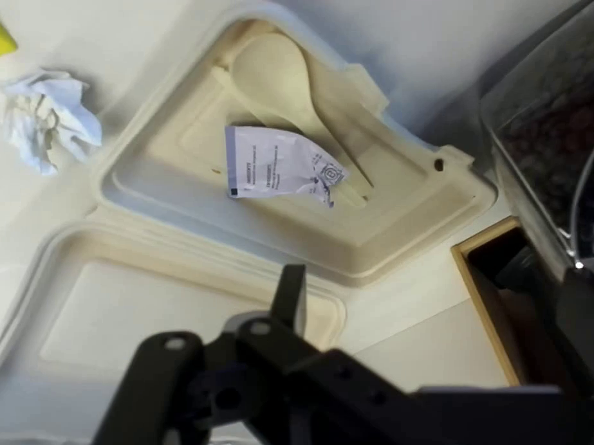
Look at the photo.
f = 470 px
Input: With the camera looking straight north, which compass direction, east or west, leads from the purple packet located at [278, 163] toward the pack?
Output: West
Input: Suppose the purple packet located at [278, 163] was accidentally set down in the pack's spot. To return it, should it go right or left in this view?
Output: Right
